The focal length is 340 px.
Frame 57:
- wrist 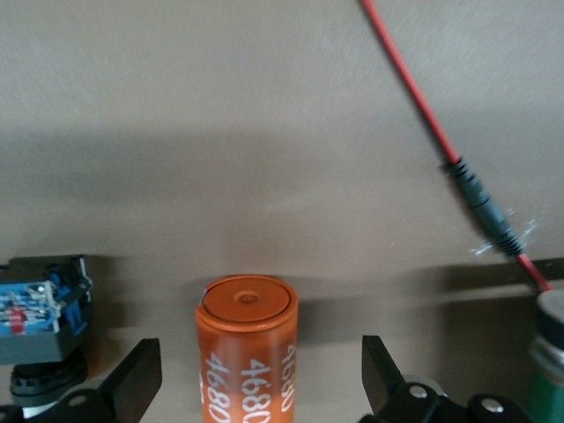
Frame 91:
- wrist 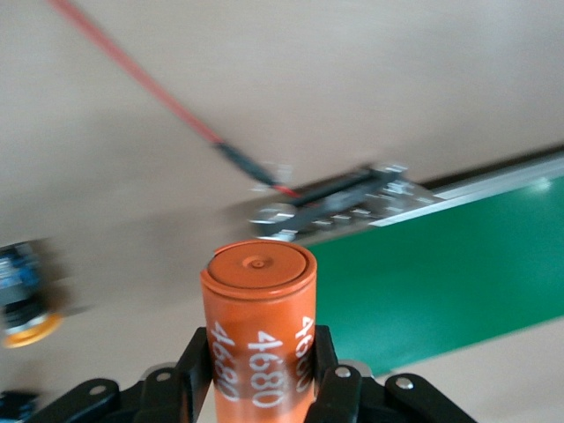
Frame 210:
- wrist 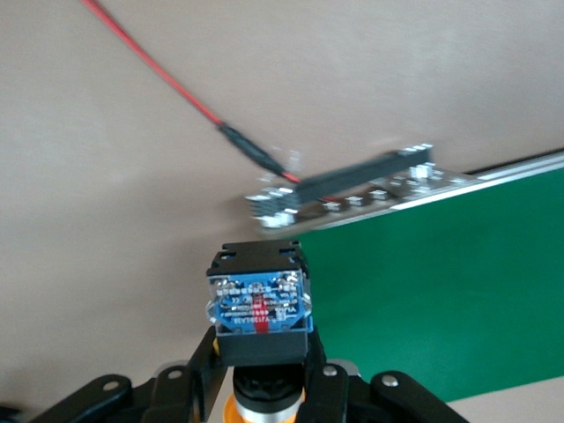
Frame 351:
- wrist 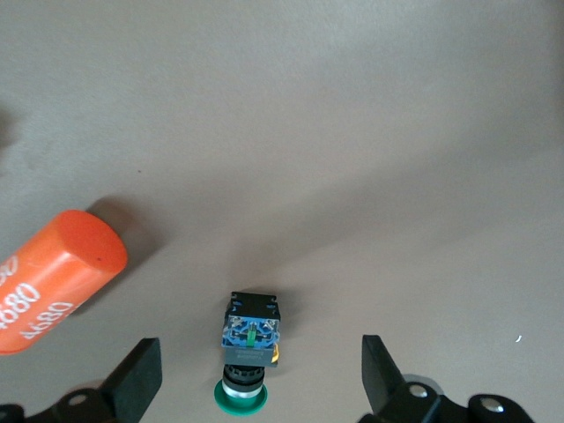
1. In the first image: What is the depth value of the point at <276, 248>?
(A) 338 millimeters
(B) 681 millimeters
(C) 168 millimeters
C
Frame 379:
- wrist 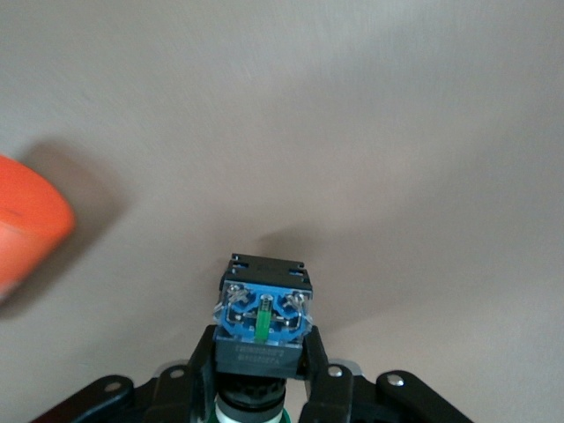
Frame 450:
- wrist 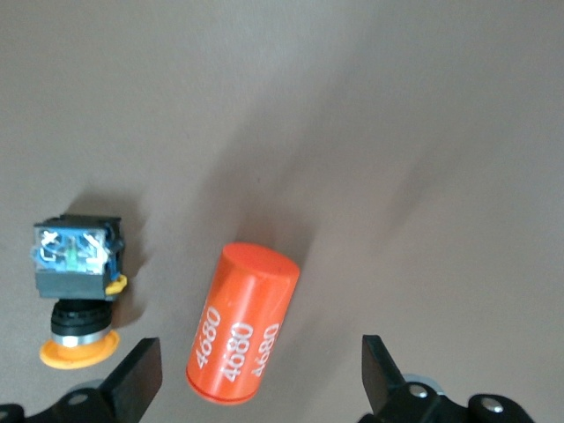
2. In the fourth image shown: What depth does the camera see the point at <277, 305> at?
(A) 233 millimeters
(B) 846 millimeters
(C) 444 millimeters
A
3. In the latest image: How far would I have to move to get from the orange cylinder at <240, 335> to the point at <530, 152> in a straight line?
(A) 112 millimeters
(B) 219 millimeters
B
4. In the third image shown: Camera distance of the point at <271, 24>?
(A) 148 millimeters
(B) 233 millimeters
B
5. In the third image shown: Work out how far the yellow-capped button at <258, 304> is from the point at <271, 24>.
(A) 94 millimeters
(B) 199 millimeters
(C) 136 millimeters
B
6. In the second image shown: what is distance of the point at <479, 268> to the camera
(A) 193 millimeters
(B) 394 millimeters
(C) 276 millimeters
C
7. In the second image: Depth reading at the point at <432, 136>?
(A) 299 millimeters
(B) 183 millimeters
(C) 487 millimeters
A
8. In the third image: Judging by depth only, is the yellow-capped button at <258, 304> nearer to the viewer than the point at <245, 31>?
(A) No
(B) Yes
B
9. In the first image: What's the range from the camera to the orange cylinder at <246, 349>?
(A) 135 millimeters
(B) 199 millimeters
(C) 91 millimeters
A
